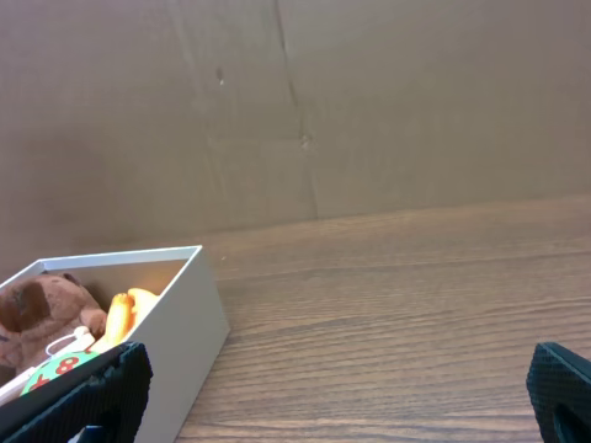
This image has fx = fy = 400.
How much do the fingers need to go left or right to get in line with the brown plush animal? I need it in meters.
0.252 m left
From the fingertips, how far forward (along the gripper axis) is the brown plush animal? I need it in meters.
0.209 m
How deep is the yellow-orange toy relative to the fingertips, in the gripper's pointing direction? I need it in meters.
0.237 m
